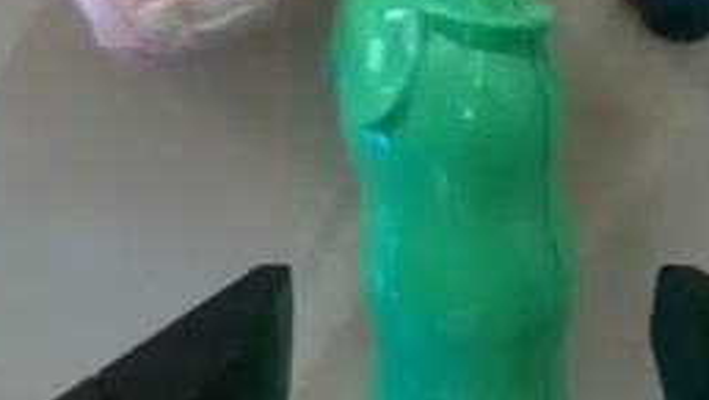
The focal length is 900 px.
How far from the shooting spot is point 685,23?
0.391 feet

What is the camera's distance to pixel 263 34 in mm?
130

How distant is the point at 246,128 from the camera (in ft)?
0.44

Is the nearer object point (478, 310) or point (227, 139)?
point (478, 310)

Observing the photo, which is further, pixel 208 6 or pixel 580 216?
pixel 580 216

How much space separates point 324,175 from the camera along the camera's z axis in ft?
0.45

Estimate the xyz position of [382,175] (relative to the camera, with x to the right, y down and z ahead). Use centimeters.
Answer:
(0.4, -0.3, 11.0)

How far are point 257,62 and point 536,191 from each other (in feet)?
0.15

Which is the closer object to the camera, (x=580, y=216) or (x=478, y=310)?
(x=478, y=310)

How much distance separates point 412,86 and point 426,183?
12 millimetres

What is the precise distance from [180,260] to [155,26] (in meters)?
0.05

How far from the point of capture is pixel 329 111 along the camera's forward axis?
0.13m

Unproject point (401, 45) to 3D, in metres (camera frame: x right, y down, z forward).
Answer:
(0.006, -0.018, 0.104)

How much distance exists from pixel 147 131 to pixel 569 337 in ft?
0.24

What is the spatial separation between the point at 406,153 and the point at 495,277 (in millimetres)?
19

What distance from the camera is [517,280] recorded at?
0.11 m

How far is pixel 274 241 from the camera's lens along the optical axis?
5.56 inches

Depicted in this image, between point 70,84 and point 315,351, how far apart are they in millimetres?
57

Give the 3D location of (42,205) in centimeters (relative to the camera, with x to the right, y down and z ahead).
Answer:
(-4.7, 0.1, 13.9)

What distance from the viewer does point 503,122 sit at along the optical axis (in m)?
0.11

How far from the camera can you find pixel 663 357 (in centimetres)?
10.3
